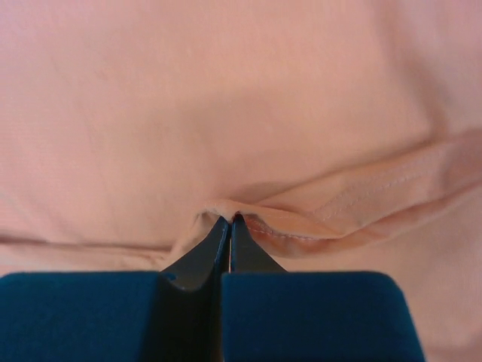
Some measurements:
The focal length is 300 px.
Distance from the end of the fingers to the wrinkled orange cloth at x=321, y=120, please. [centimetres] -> 7.3 cm
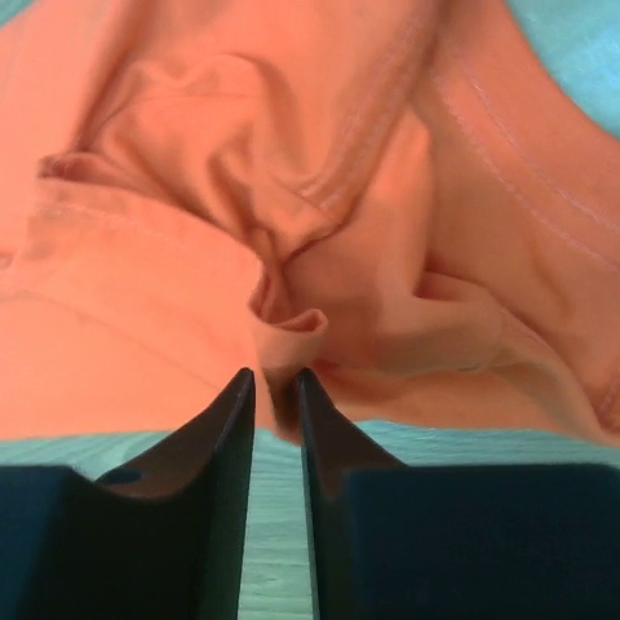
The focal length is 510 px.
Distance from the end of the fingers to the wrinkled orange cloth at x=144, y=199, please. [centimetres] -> 8.3 cm
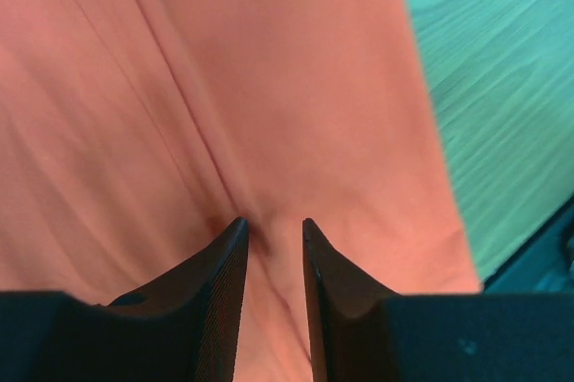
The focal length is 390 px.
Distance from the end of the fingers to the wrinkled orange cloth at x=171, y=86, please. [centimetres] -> 6.3 cm
